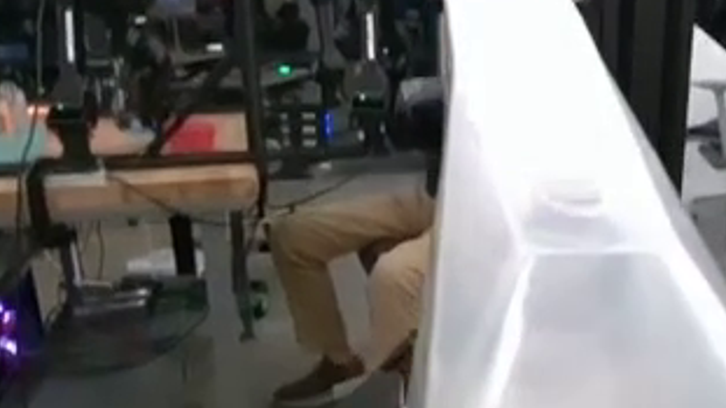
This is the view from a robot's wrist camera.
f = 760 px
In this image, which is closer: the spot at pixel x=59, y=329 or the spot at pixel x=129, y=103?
the spot at pixel x=129, y=103

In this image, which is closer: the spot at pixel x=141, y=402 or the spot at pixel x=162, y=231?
the spot at pixel x=141, y=402

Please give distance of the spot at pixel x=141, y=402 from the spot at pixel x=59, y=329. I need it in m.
0.61 m

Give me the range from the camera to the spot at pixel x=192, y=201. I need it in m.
1.55 m

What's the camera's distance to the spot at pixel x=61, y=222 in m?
1.53 m

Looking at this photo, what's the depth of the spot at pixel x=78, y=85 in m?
1.68 m

